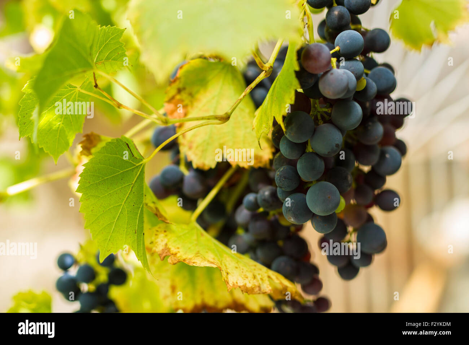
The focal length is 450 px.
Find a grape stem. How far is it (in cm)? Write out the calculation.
Location: (212, 193)
Edges: (191, 220), (235, 165)
Size in the image = √((235 − 191)² + (220 − 165)²) = 70 px
Physical size ≈ 4.1 cm
Distance from the camera = focal length × physical size / size in the image = 450 × 4.1 / 70 = 26.4 cm
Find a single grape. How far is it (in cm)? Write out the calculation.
Location: (323, 198)
Edges: (306, 193), (338, 204)
Size in the image = √((338 − 306)² + (204 − 193)²) = 34 px
Physical size ≈ 1.5 cm
Distance from the camera = focal length × physical size / size in the image = 450 × 1.5 / 34 = 19.9 cm
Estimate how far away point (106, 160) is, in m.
0.21
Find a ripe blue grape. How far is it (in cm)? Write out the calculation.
Location: (326, 140)
Edges: (323, 156), (329, 123)
Size in the image = √((329 − 323)² + (156 − 123)²) = 34 px
Physical size ≈ 1.5 cm
Distance from the camera = focal length × physical size / size in the image = 450 × 1.5 / 34 = 19.9 cm
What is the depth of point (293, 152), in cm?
20.4
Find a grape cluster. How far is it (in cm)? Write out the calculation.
Location: (89, 283)
Edges: (57, 265), (118, 310)
Size in the image = √((118 − 57)² + (310 − 265)²) = 76 px
Physical size ≈ 5.3 cm
Distance from the camera = focal length × physical size / size in the image = 450 × 5.3 / 76 = 31.4 cm
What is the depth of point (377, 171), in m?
0.25
